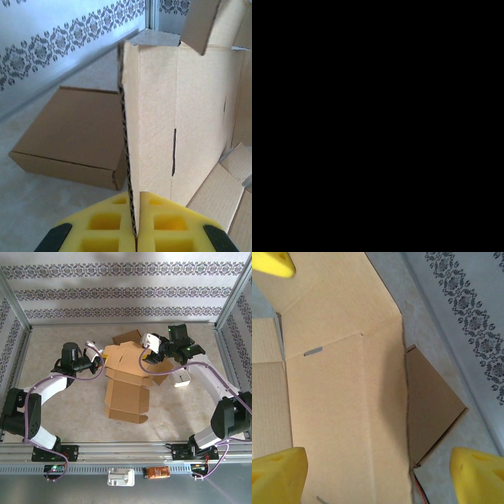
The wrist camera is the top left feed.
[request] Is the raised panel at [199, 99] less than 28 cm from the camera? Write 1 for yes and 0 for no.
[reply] 1
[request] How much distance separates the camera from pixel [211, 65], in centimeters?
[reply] Around 17.7 cm.
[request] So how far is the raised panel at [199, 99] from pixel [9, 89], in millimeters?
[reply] 412 mm
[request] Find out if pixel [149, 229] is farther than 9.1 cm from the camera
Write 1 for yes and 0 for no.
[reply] 0
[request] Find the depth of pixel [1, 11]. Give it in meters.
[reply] I'd estimate 0.383 m.
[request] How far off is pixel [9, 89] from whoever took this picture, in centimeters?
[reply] It's about 44.1 cm away.
